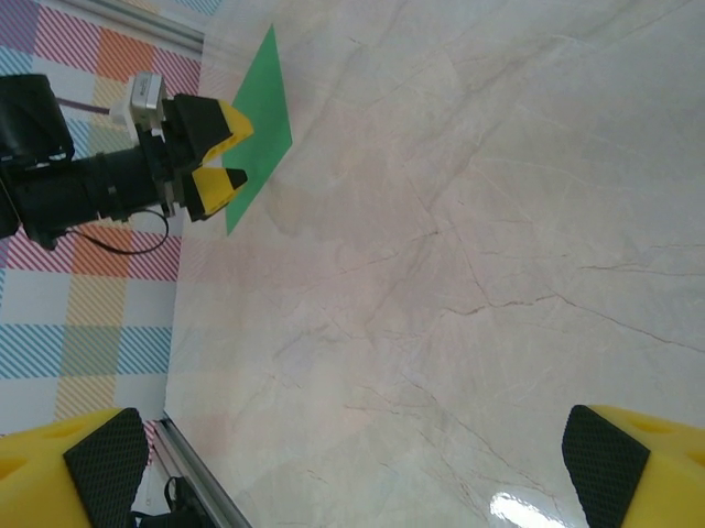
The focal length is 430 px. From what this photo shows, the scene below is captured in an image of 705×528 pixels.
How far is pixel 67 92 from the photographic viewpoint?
72.8 centimetres

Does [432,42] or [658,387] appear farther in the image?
[432,42]

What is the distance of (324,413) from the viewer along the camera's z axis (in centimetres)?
33.8

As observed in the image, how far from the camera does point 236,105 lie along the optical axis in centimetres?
59.7

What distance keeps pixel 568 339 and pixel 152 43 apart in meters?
0.89

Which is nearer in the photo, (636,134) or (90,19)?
(636,134)

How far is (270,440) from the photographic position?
0.41m

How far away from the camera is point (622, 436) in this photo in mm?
74

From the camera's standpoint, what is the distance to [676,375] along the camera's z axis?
0.15 meters

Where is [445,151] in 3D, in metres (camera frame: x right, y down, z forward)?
(0.059, -0.068, 0.258)

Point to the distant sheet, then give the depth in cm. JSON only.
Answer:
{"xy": [262, 105], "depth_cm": 51.3}

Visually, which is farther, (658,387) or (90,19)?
(90,19)

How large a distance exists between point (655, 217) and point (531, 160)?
0.06 meters

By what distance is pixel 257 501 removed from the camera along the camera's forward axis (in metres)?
0.42

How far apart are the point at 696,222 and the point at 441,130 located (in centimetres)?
14.5

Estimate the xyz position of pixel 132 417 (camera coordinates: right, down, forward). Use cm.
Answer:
(-4.5, 3.2, 9.0)

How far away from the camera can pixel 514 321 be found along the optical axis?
20.8 cm

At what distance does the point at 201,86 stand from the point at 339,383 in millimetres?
669
